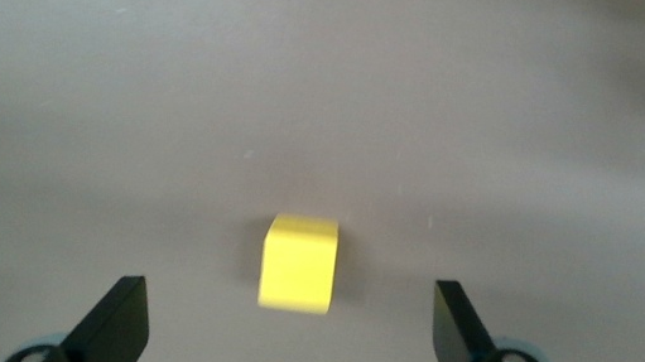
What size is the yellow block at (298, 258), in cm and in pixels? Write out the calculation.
True span ≈ 6.7 cm
Opposite edges: (293, 309), (303, 217)
Span in the image = √((303 − 293)² + (309 − 217)²) = 93 px
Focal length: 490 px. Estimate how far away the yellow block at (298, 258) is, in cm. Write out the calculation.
Distance from the camera = focal length × true span / span in the image = 490 × 6.7 / 93 = 35.3 cm
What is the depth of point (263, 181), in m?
0.385
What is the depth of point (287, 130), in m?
0.382
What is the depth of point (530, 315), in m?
0.383
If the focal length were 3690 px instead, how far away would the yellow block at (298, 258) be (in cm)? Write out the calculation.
Distance from the camera = focal length × true span / span in the image = 3690 × 6.7 / 93 = 265.8 cm
